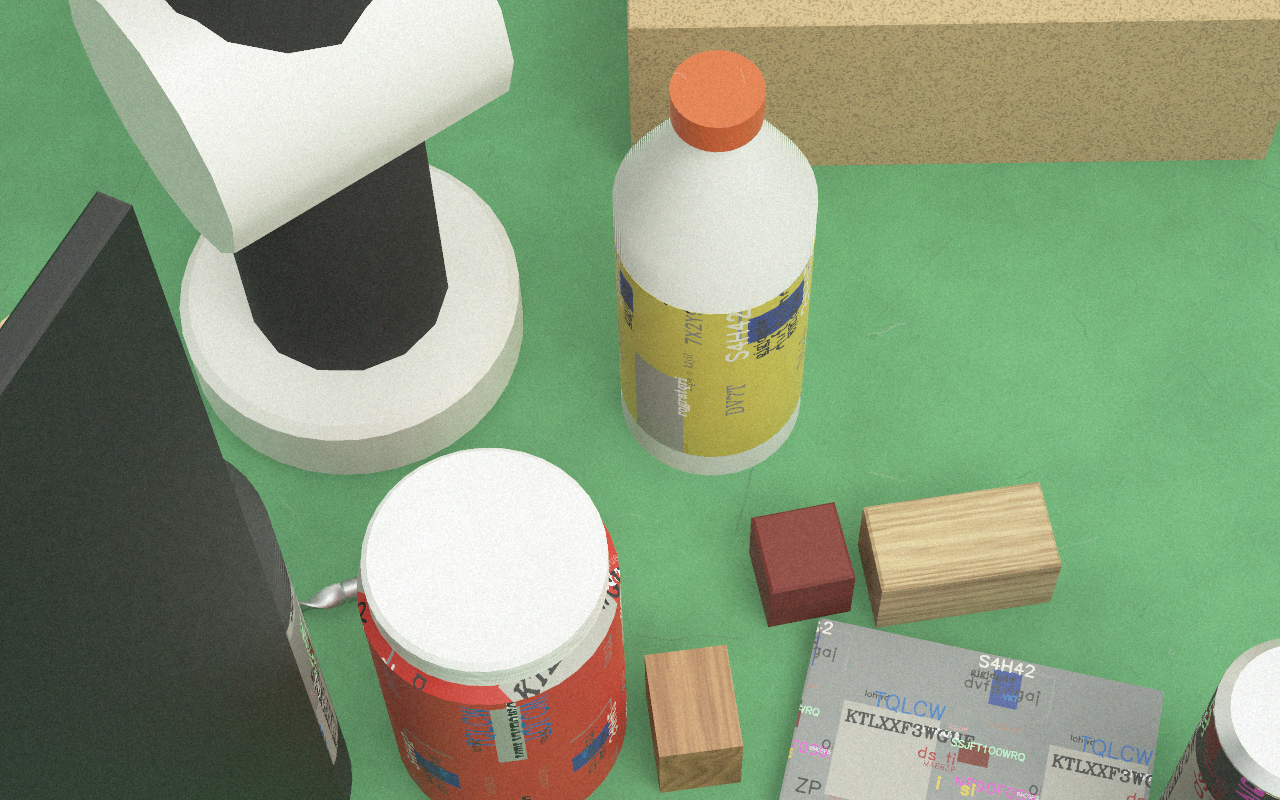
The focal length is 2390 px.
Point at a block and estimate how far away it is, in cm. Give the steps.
Location: (958, 554)
Edges: (863, 568), (1054, 540)
Size in pixels = √((1054 − 863)² + (568 − 540)²) = 193 px
True size ≈ 6.8 cm
Distance = focal length × true size ÷ size in pixels = 2390 × 6.8 ÷ 193 = 84.2 cm
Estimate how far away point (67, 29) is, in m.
1.005
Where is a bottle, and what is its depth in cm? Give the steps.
Location: (713, 273)
Edges: (615, 262), (812, 262)
Size in pixels = 812 − 615 = 197 px
True size ≈ 6.6 cm
Distance = focal length × true size ÷ size in pixels = 2390 × 6.6 ÷ 197 = 80.1 cm
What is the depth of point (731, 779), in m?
0.834
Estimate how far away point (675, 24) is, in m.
0.886
